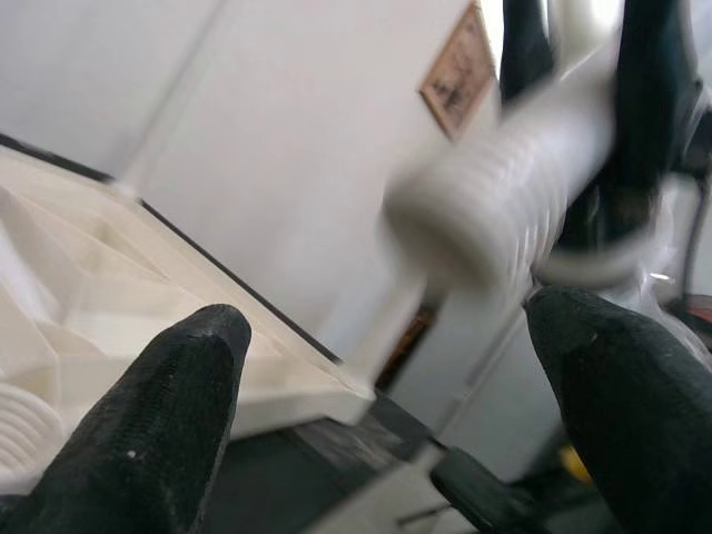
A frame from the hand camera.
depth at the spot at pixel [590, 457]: 7.4 cm
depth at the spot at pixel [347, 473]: 36.2 cm
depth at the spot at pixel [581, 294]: 8.8 cm
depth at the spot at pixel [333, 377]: 46.7 cm
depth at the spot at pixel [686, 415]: 6.1 cm
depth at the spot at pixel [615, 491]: 7.0 cm
